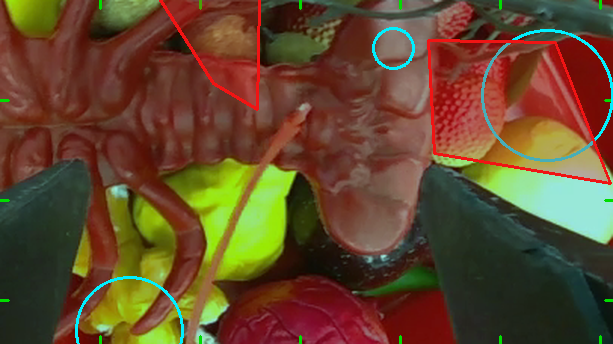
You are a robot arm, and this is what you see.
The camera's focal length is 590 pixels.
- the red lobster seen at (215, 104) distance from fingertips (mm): 41
